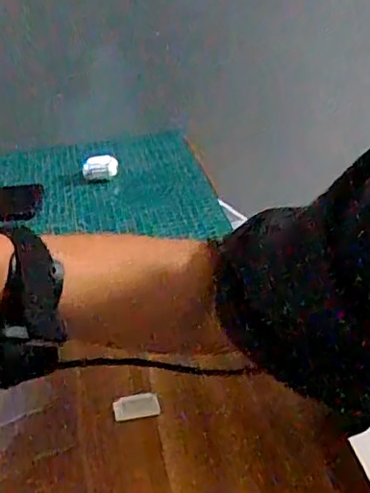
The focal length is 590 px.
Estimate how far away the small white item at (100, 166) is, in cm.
82.3
